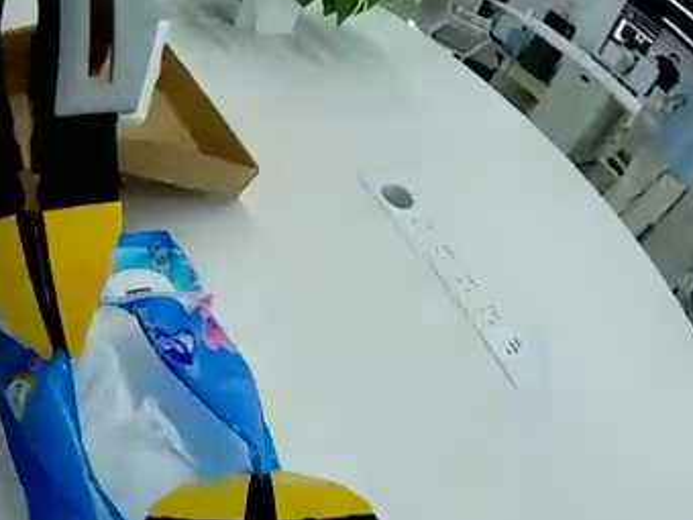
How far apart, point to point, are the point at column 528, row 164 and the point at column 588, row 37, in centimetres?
491.2 centimetres.
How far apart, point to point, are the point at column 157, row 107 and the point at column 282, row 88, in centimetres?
20.5 centimetres.
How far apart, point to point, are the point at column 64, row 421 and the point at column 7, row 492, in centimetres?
17.8 centimetres.
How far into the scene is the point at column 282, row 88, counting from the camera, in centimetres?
56.8 centimetres.
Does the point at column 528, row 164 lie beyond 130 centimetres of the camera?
Nope.
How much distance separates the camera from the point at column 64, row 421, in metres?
0.093 metres.
